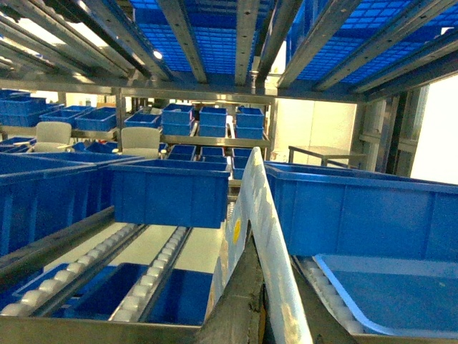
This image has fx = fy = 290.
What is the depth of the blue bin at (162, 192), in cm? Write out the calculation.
Real span: about 32.5 cm
Endpoints: (114, 189), (226, 196)
Span in pixels = sqrt((226 - 114)^2 + (196 - 189)^2) = 112 px
Distance from the camera = focal length * real span / span in pixels = 290 * 32.5 / 112 = 84.2 cm
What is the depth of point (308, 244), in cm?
57.3
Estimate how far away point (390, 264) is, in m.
0.552
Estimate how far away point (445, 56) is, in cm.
68.9
